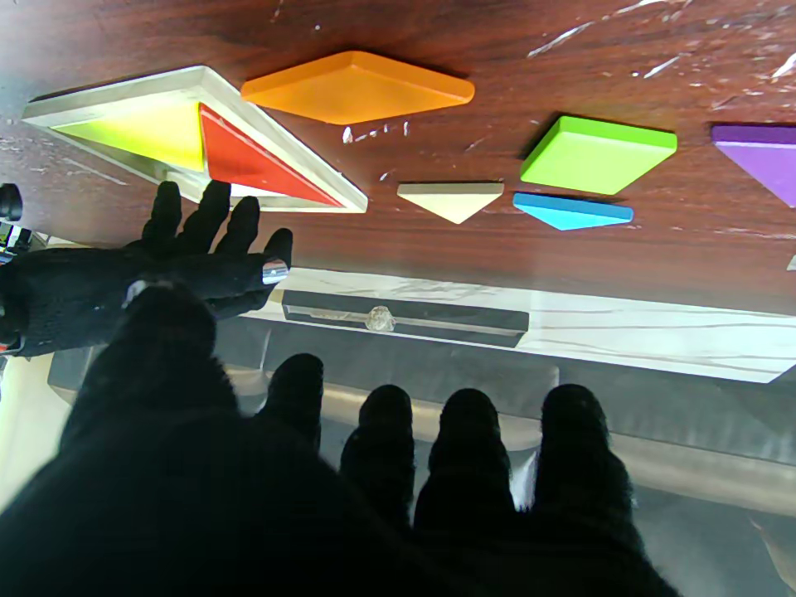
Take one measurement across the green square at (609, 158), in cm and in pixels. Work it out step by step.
Actual size ≈ 5.2 cm
Edge pixels: (535, 146), (656, 166)
Size in pixels = √((656 − 535)² + (166 − 146)²) = 123 px
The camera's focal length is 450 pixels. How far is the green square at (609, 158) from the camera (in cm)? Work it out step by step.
Distance from the camera = focal length × actual size ÷ size in pixels = 450 × 5.2 ÷ 123 = 19.0 cm
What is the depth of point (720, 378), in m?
0.495
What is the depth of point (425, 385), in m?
0.620
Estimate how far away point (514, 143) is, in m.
0.216
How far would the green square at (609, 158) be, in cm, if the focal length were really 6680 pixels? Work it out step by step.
Distance from the camera = focal length × actual size ÷ size in pixels = 6680 × 5.2 ÷ 123 = 282.4 cm
